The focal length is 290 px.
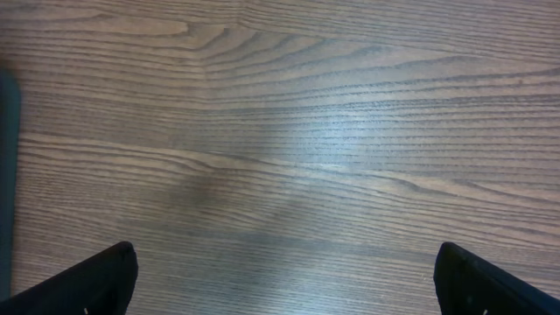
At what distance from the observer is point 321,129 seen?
0.889 feet

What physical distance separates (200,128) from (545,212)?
0.340 m

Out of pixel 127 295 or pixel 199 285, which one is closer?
pixel 127 295

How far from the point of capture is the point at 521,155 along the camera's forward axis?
0.885 feet

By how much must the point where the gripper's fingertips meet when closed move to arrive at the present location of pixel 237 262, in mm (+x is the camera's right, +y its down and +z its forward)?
(-41, 65, 175)

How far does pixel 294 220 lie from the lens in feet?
0.887

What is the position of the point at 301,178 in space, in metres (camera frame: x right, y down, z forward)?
(0.019, 0.019, 0.271)

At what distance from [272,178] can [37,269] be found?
24.5 cm

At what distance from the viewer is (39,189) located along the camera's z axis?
273 mm

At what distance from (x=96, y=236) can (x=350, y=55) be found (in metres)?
0.301

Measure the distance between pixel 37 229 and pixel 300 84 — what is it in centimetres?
29.1

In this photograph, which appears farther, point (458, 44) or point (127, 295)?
point (458, 44)

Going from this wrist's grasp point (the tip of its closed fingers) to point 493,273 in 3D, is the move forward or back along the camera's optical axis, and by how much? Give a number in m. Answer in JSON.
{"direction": "back", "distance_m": 0.026}

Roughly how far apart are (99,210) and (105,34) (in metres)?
0.171

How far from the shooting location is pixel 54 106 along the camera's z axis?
10.77 inches

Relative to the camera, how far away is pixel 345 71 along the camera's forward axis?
272 millimetres

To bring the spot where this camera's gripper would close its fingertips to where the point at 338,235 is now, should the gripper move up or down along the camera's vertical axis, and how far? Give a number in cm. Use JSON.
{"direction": "down", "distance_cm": 4.0}

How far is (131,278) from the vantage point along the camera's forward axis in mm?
92

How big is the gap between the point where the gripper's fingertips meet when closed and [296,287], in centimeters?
19.7

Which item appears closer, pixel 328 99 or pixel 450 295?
pixel 450 295

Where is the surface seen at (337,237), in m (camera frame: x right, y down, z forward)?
(0.053, 0.075, 0.270)

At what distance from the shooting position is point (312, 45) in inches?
10.71

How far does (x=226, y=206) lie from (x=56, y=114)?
18.9 cm

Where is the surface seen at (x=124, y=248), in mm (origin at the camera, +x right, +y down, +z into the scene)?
(-49, 28, 88)

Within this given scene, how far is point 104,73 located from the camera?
0.896 ft
